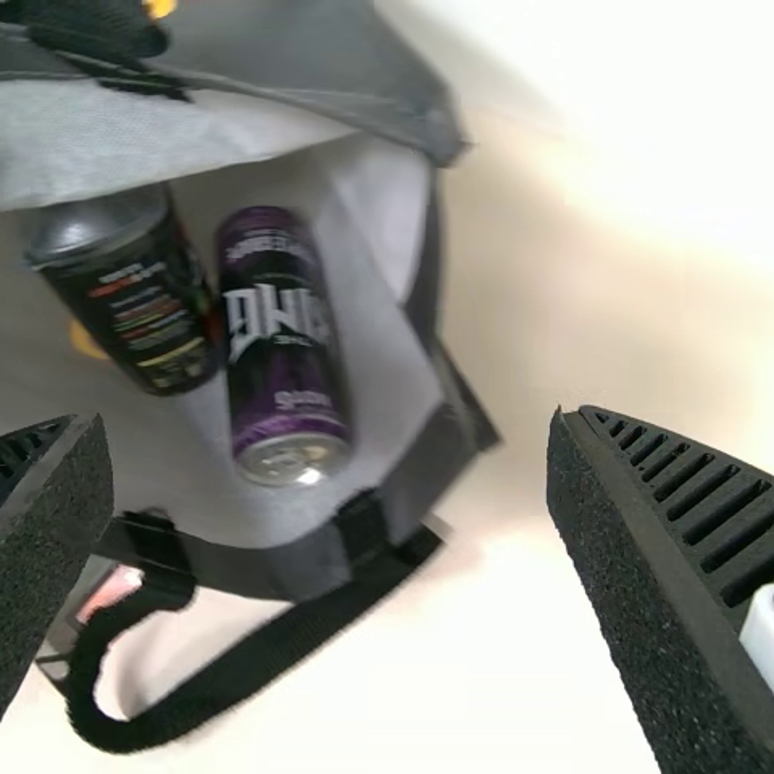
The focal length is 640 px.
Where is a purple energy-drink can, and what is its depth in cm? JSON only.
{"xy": [289, 434], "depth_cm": 28.1}
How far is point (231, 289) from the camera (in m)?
0.328
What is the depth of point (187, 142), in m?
0.203
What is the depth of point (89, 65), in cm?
18.2
